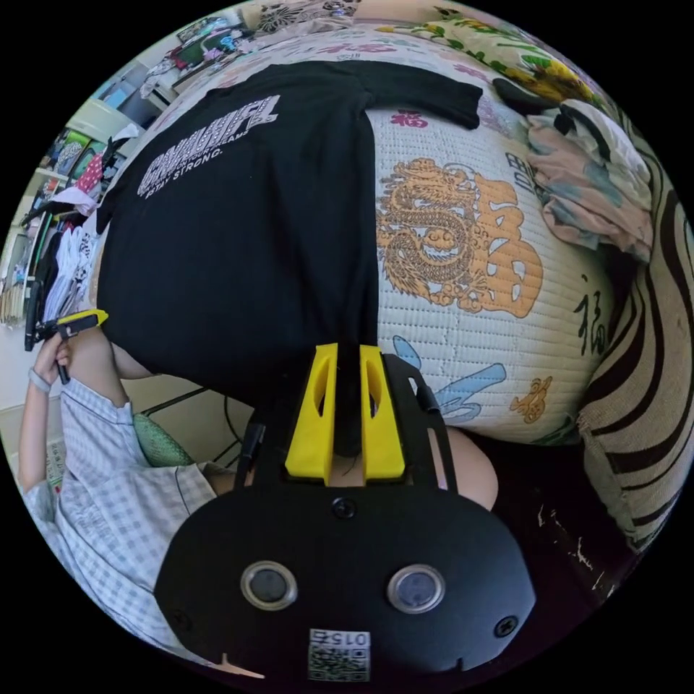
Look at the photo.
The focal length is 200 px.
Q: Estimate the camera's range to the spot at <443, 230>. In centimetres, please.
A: The spot at <443, 230> sits about 15.8 centimeters away.
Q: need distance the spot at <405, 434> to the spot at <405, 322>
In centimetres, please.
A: Just about 11.9 centimeters.
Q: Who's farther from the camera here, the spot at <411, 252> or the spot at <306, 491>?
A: The spot at <411, 252> is further.
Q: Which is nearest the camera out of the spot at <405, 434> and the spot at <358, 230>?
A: The nearer one is the spot at <405, 434>.
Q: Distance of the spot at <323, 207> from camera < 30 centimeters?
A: Yes
